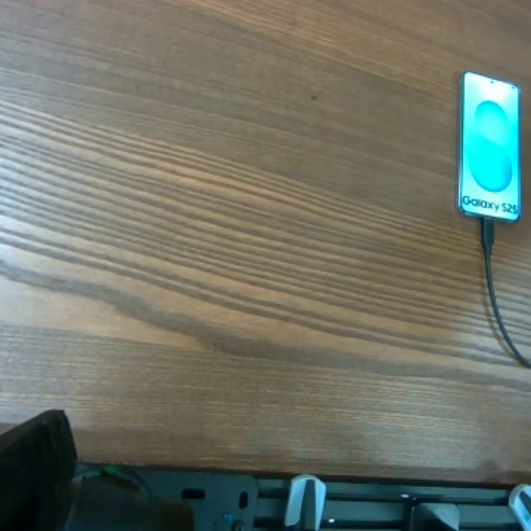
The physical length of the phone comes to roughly 5.6 inches.
